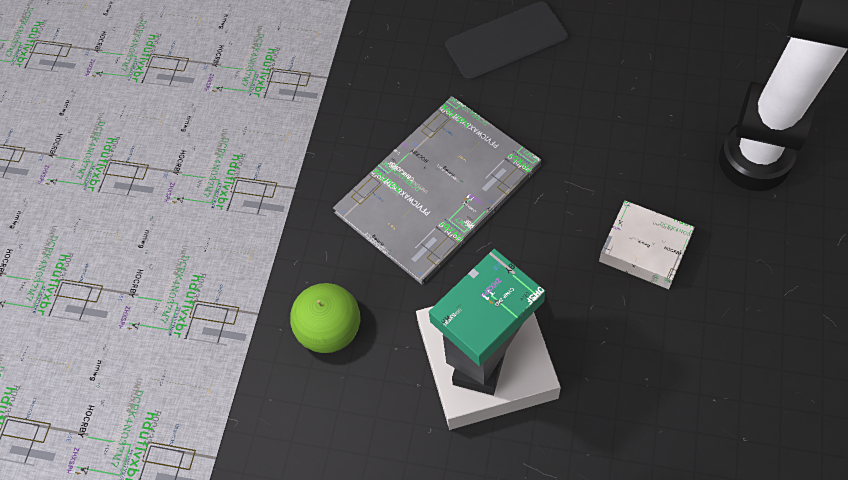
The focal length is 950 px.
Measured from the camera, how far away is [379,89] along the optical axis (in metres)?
1.215

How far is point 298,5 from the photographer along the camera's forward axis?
218.4 centimetres

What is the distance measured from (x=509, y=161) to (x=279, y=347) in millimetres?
349

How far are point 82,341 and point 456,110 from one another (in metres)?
1.023

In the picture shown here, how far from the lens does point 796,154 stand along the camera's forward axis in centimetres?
109.5

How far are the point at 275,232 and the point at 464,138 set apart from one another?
2.759ft

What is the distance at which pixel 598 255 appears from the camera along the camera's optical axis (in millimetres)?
1087

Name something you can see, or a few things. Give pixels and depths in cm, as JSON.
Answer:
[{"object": "box", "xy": [646, 244], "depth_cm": 106.0}]

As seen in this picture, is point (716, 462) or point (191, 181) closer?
point (716, 462)

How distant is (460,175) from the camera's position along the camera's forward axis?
1.133 meters

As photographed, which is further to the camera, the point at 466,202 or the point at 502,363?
the point at 466,202

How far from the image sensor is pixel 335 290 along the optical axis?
1018mm

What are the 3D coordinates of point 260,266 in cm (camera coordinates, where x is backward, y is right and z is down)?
(-188.1, -32.5, 5.3)

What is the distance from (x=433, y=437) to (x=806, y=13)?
1.794 feet

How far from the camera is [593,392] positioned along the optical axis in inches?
39.89

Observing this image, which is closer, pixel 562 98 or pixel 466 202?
pixel 466 202

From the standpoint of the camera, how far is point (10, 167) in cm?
202.9

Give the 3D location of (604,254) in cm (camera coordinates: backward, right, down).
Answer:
(-106.3, 20.3, 1.6)
